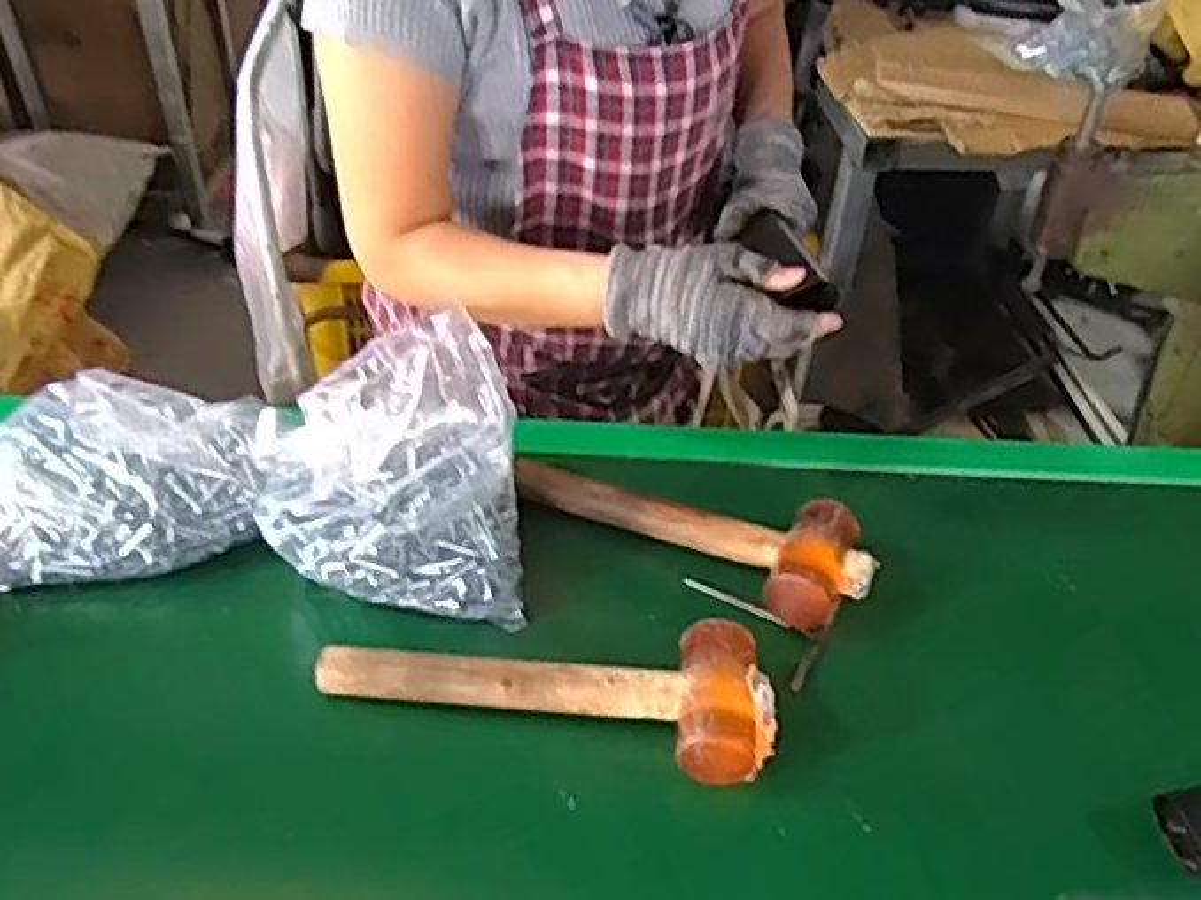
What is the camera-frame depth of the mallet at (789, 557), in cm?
78.7
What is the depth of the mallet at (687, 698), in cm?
67.4
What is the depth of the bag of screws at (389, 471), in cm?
71.1
